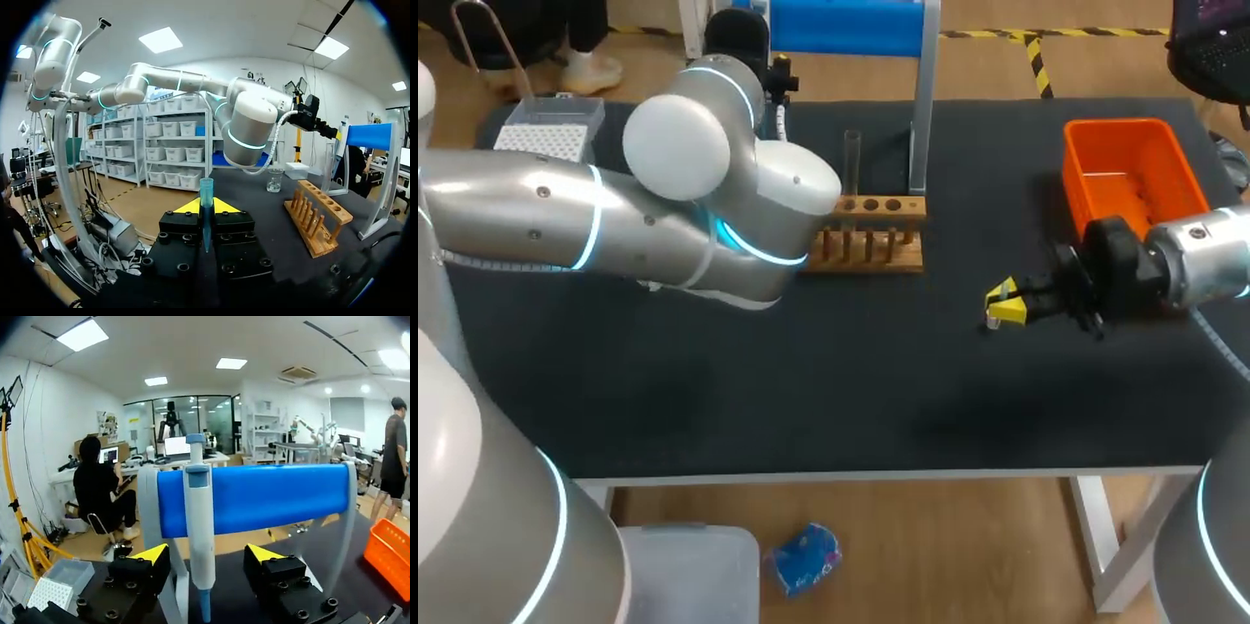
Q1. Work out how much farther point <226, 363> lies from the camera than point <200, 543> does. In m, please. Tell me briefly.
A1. Depth difference is 2.89 meters.

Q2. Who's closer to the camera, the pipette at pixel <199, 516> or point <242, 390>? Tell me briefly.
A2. Looks like the pipette at pixel <199, 516>.

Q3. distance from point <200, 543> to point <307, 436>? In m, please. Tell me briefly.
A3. Somewhere around 5.64 meters.

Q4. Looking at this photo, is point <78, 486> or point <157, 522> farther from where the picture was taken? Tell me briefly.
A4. Point <78, 486>, by depth.

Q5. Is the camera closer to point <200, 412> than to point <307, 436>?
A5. No.

